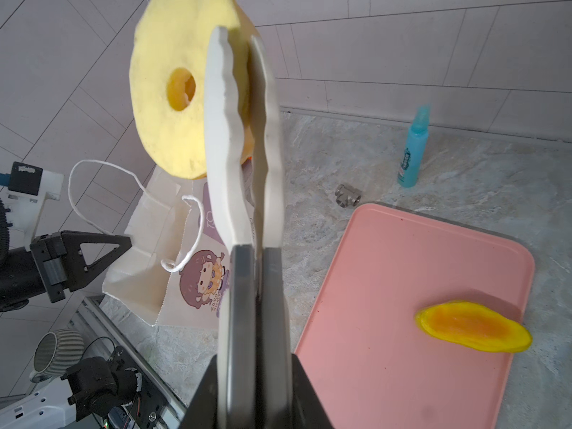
[request] Depth-wise, the pink tray at (387,297) or the paper bag at (146,267): which comes first?
[reply] The paper bag.
[request] Give me the depth of the blue bottle at (413,148).
[reply] 17 inches.
[request] Please give distance of the paper bag at (146,267) from the blue bottle at (413,148).
[reply] 18 inches.
[request] Work out how far the small metal fitting at (348,196) is from the camera's viewpoint.
[reply] 21 inches.
[request] Which is the closer of the two, the spot at pixel (383,134) or the spot at pixel (262,335)?
[reply] The spot at pixel (262,335).
[request] Please tell me the depth of the spot at pixel (349,118) as seen from the camera.
[reply] 25 inches.
[request] Depth check: is the spot at pixel (447,408) in front of the spot at pixel (480,182) from the camera's point of view? Return a boolean.
[reply] True
[request] How much extra depth does the spot at pixel (277,30) have over the spot at pixel (209,135)?
[reply] 18 inches.
